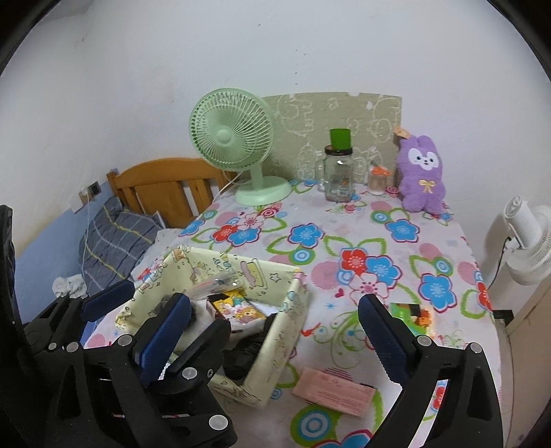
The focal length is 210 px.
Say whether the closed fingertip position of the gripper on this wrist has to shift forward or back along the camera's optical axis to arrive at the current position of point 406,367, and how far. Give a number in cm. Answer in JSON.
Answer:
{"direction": "back", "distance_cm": 7.2}

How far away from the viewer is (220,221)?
0.539m

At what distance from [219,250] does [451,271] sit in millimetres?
475

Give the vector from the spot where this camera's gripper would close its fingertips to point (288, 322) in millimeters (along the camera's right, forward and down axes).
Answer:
(14, 71, 50)

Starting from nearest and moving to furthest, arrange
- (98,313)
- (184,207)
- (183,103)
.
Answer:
(98,313) < (183,103) < (184,207)

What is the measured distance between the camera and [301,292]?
23.3 cm

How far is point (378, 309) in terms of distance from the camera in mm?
90

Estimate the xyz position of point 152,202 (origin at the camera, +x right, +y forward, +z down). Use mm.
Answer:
(-651, 993, -183)

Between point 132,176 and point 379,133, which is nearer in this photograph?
point 379,133

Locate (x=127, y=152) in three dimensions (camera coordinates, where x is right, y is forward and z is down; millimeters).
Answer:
(-783, 875, -452)

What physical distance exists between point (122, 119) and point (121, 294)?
1108mm

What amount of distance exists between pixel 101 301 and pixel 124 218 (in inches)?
42.08

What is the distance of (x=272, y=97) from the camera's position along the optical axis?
54.4 cm

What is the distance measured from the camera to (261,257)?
407 millimetres

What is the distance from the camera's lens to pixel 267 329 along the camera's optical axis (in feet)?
0.808

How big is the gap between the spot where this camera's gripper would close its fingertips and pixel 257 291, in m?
0.157

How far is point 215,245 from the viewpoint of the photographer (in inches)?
18.06

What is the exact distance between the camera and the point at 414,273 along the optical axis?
30.9cm

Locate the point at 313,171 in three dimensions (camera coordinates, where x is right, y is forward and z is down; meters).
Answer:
(0.129, 0.655, -0.208)

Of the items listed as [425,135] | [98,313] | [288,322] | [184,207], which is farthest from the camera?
[184,207]

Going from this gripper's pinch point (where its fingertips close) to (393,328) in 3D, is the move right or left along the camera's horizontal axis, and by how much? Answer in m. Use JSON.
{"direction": "right", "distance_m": 0.050}

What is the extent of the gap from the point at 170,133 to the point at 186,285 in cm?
71.7

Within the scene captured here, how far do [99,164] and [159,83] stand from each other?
31.25 inches

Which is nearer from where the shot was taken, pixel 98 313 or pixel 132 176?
pixel 98 313

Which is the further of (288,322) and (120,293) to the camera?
(288,322)

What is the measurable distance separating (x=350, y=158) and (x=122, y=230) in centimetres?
104.2

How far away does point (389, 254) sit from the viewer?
0.357 meters
